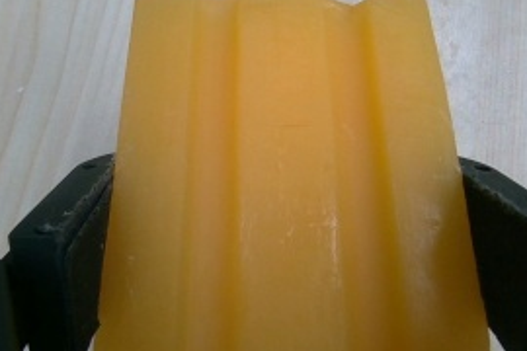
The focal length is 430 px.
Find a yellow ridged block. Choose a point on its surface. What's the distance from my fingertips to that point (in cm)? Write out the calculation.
Where the fingertips would meet: at (278, 180), depth ≈ 11.4 cm
Yellow ridged block: at (289, 260), depth ≈ 7.5 cm
Forward = object depth - fingertip depth = 7.5 - 11.4 = -3.9 cm
Right of the fingertips ≈ -0.1 cm
Down from the fingertips ≈ 1.2 cm
Total distance = √(forward² + right² + down²) = √((-3.9)² + (-0.1)² + 1.2²) = 4.1 cm
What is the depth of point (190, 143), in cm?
8.1
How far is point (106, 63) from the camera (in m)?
0.192
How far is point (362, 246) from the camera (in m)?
0.077
